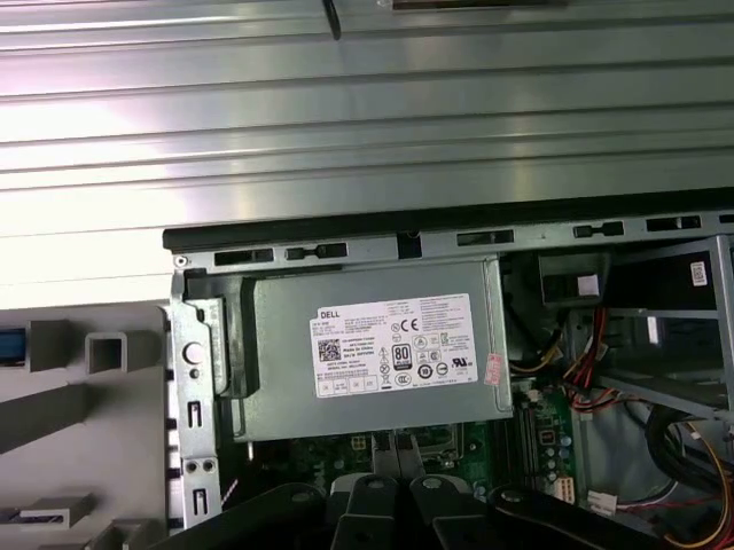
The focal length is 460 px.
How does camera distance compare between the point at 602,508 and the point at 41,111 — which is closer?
the point at 602,508

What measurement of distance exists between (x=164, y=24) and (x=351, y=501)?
0.426 metres

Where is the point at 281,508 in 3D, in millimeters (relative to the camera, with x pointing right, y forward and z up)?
(-19, 100, -51)

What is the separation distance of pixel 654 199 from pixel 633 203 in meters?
0.010

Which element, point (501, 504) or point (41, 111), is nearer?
point (501, 504)

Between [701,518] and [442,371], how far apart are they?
31.9 cm

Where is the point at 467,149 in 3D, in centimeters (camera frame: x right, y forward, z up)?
(8.6, 38.7, 11.3)

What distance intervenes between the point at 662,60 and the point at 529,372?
11.97 inches

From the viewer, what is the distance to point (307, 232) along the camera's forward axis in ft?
0.684

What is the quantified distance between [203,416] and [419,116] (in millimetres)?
299

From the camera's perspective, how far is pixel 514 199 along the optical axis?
1.280 feet

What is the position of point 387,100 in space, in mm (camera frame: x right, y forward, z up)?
(17, 387, 155)

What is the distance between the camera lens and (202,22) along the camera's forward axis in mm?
386

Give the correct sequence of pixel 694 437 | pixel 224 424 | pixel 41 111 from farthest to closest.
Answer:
1. pixel 41 111
2. pixel 694 437
3. pixel 224 424

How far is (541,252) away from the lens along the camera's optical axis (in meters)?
0.218

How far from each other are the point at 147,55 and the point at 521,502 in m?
0.433

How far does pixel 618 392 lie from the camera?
326 mm

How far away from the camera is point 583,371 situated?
1.040 feet

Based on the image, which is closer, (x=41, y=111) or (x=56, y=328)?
(x=56, y=328)

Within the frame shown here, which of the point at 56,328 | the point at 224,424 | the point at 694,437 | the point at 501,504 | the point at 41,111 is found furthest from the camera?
the point at 41,111

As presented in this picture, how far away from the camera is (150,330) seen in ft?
1.202

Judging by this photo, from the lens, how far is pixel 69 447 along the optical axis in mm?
357

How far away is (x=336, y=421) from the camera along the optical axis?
0.701 ft
